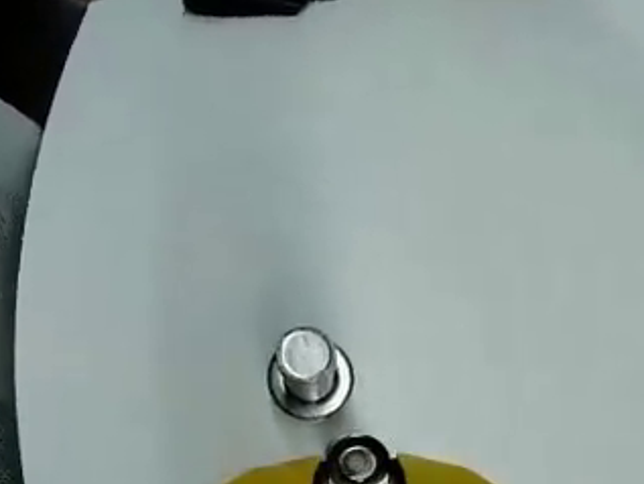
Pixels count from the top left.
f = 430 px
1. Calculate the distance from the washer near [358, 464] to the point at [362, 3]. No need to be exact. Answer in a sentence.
The estimated distance from the point at [362, 3] to the washer near [358, 464] is 35 cm.
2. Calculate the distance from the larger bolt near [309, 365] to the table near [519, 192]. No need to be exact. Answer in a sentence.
The estimated distance from the table near [519, 192] to the larger bolt near [309, 365] is 18 cm.
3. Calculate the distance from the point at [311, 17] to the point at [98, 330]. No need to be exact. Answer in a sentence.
The estimated distance from the point at [98, 330] to the point at [311, 17] is 28 cm.
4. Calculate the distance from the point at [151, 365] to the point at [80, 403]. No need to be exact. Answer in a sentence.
The estimated distance from the point at [80, 403] to the point at [151, 365] is 5 cm.
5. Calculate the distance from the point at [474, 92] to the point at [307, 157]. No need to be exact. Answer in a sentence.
The estimated distance from the point at [307, 157] to the point at [474, 92] is 13 cm.
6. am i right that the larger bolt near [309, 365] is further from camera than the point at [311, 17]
no
